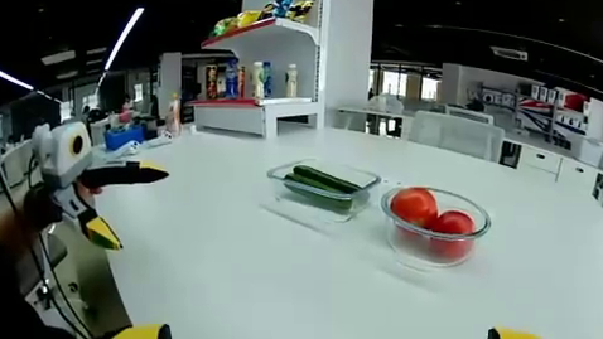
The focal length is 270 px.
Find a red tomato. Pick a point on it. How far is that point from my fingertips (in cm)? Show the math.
Where the fingertips would meet: at (351, 311), depth ≈ 12.8 cm
Red tomato: at (414, 206), depth ≈ 37.8 cm
Ahead = object depth - fingertip depth = 37.8 - 12.8 = 25.0 cm
Right of the fingertips ≈ 11.4 cm
Down from the fingertips ≈ -5.1 cm
Total distance = √(ahead² + right² + down²) = √(25.0² + 11.4² + (-5.1)²) = 27.9 cm
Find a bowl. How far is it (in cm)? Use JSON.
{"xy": [419, 247], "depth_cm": 39.0}
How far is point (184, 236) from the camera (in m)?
0.393
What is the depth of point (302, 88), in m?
1.297
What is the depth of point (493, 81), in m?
5.454
